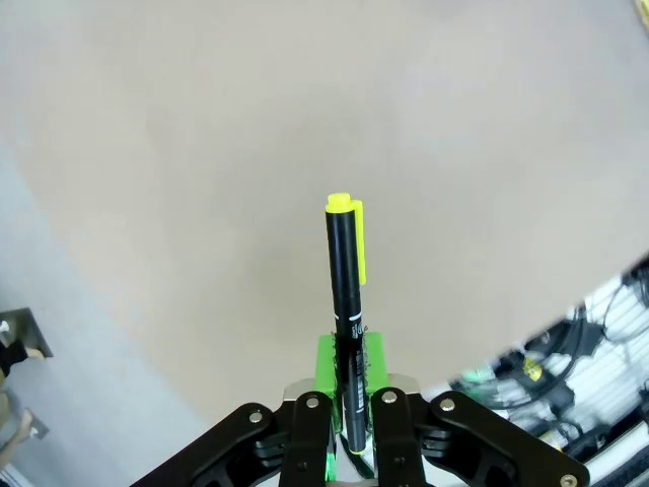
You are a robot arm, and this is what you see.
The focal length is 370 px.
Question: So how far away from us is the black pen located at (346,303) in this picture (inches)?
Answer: Depth: 5.1 inches.

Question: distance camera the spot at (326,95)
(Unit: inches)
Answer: Close to 9.7 inches.

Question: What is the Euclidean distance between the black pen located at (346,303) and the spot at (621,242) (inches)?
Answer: It comes to 12.5 inches.

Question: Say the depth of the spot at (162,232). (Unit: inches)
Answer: It's about 11.3 inches away.

